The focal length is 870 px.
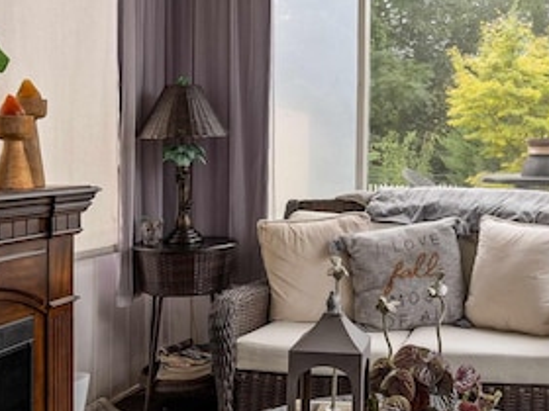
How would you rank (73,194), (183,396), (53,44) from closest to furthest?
(73,194), (53,44), (183,396)

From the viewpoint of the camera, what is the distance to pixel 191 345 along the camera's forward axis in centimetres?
410

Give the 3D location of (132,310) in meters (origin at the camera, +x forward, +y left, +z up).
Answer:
(4.22, 0.66, -0.48)

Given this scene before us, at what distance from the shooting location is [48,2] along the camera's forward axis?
11.2ft

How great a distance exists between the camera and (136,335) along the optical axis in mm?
4259

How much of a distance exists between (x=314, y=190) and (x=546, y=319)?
152cm

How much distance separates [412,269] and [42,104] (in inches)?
57.7

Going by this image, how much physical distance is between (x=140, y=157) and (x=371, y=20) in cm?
128

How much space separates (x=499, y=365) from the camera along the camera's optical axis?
2.91 meters

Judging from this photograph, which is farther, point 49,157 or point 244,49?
point 244,49

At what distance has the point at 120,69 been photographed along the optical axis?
3905 mm

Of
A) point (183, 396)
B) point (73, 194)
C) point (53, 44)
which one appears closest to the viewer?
point (73, 194)

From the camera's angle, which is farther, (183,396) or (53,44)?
(183,396)

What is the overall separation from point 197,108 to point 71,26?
665 millimetres

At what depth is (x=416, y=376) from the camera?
2.01 m

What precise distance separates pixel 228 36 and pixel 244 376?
173 cm

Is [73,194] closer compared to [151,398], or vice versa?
[73,194]

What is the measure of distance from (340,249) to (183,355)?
983mm

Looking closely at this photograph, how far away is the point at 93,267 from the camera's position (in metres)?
3.82

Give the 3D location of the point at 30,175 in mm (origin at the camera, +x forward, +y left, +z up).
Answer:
(2837, 769, 102)

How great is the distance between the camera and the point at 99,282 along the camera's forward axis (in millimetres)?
3866

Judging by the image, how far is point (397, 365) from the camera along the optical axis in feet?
6.80

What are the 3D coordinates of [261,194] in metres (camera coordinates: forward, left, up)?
(4.15, 0.06, 0.06)
